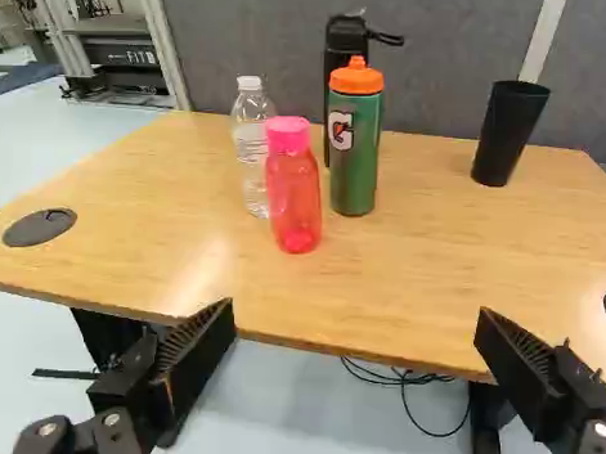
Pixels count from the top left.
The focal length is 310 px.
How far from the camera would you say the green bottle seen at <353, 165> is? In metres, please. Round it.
approx. 0.43 metres
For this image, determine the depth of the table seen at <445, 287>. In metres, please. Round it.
approx. 0.36 metres
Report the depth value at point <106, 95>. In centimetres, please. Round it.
approx. 328 centimetres
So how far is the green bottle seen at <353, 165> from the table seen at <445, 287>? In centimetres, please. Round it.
approx. 21 centimetres
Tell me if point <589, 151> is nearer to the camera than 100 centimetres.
yes
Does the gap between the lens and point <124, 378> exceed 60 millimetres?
yes
